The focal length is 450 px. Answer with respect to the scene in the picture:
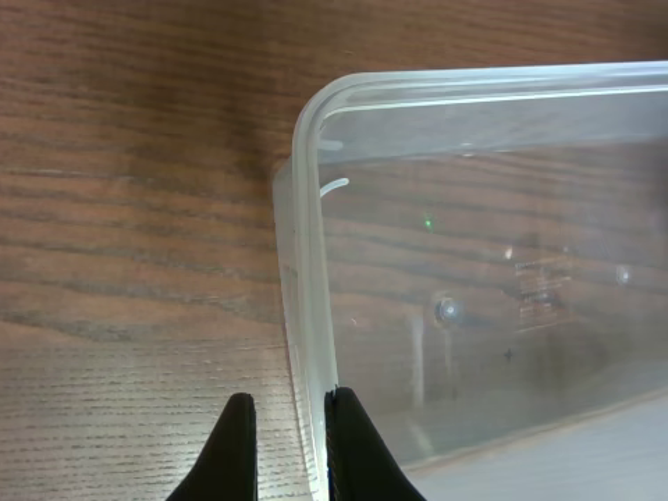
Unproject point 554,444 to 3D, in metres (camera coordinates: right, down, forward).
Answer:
(0.129, 0.114, 0.269)

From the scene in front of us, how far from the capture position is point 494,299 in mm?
252

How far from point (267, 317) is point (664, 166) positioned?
0.871 feet

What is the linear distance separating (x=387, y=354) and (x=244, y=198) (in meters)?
0.11

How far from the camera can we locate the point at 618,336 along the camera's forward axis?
0.927 feet

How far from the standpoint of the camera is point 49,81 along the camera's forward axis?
0.18 meters

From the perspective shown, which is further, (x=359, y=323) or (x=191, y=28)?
(x=359, y=323)

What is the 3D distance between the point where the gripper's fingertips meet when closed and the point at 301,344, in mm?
118

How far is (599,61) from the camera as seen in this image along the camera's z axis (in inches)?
10.62

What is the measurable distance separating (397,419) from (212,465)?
0.618 ft

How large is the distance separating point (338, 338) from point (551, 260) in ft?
0.44

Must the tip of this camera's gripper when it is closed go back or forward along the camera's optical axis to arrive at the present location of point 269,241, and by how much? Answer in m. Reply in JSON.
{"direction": "forward", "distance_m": 0.115}

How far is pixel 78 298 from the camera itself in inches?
7.26

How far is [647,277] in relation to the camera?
288 millimetres

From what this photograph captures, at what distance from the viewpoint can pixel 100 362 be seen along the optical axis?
188 millimetres

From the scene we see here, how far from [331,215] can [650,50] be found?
23.1cm

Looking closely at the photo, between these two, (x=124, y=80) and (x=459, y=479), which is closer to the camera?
(x=124, y=80)

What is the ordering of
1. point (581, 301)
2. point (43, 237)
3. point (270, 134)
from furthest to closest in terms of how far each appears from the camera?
point (581, 301) > point (270, 134) > point (43, 237)

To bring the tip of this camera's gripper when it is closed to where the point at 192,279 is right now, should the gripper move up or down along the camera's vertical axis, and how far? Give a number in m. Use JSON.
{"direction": "up", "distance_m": 0.021}

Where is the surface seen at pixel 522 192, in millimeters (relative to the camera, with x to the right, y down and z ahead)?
(105, -32, 256)

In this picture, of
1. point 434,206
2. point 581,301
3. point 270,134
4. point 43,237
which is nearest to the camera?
point 43,237

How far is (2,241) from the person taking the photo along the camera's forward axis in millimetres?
175

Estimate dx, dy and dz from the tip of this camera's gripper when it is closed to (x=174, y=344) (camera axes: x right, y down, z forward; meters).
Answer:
(-0.066, 0.008, 0.103)

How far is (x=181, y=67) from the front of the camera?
0.20 metres

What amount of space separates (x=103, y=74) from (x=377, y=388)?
0.19 metres

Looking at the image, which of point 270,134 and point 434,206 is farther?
point 434,206

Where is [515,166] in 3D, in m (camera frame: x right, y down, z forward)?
(0.100, -0.047, 0.254)
